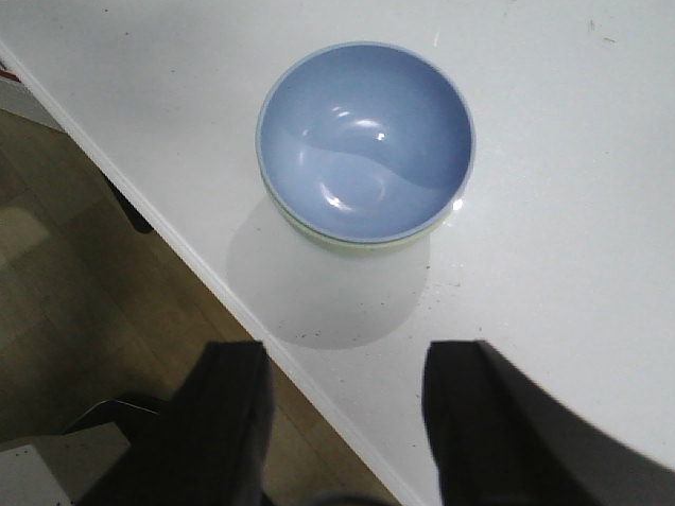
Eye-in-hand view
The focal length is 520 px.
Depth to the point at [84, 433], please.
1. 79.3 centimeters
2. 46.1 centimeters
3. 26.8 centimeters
1
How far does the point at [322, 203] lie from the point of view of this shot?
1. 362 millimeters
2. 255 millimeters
1
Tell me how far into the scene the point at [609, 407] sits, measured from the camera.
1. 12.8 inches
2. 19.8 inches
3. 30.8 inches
1
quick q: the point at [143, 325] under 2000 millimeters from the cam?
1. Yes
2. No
1
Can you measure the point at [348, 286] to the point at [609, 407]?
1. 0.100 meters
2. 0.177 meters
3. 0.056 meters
2
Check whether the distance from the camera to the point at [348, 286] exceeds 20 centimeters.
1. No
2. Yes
2
